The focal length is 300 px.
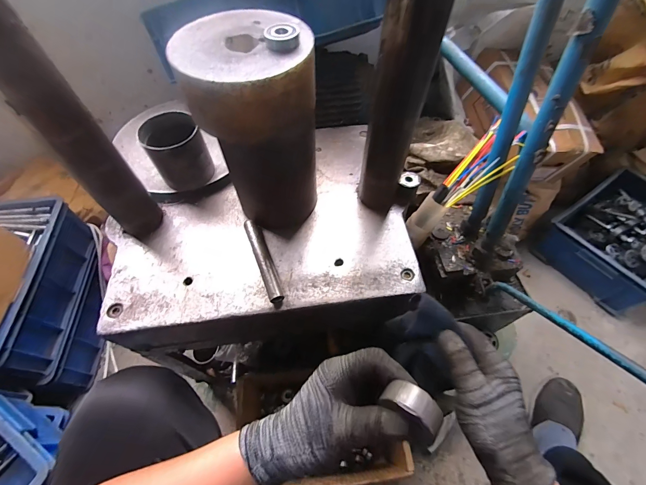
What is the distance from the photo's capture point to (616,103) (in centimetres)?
78.2

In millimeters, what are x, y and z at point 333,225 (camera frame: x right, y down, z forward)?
(18, -29, 499)

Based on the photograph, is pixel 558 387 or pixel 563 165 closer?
pixel 558 387

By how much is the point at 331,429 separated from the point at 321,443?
0.01m

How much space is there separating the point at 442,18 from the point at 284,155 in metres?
0.22

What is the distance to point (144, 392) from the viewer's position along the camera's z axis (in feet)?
1.18

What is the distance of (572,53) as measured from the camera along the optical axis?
0.31 m

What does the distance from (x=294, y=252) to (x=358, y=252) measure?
10.0 centimetres

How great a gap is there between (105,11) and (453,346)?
1090mm

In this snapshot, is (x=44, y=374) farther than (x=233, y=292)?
Yes

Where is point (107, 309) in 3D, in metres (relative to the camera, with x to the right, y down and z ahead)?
(-0.299, 0.093, 0.417)

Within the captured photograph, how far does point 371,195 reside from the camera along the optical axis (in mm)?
492

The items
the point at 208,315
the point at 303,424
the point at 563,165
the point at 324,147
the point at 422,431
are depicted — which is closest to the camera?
the point at 303,424

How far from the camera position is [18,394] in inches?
23.27

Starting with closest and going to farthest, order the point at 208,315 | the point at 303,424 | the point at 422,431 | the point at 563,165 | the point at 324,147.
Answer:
1. the point at 303,424
2. the point at 208,315
3. the point at 324,147
4. the point at 422,431
5. the point at 563,165

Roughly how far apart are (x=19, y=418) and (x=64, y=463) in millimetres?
280

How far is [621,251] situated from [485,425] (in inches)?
37.22

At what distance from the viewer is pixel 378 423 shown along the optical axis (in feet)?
0.82

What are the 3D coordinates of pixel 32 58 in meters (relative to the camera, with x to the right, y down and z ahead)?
(-0.264, -0.168, 0.274)

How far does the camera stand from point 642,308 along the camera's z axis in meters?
0.83

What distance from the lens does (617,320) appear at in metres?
0.86

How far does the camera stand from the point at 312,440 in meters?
0.26
